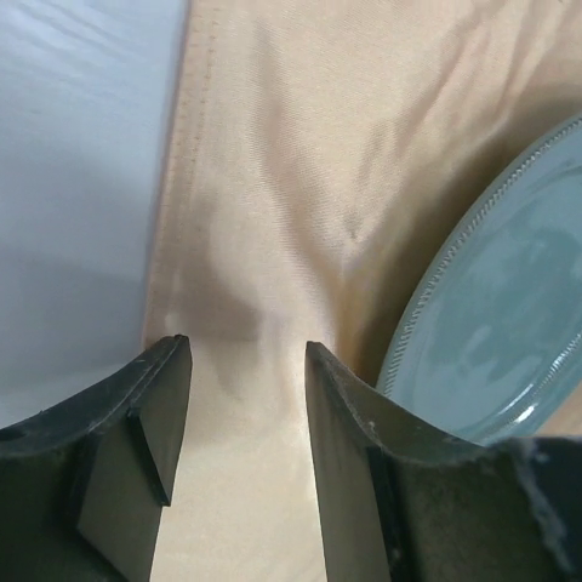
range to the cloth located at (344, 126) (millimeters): 149
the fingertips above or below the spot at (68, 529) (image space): above
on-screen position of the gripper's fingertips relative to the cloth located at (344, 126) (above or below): below
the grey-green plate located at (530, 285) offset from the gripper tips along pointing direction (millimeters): 82
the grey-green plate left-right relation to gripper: right
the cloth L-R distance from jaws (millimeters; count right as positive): +30
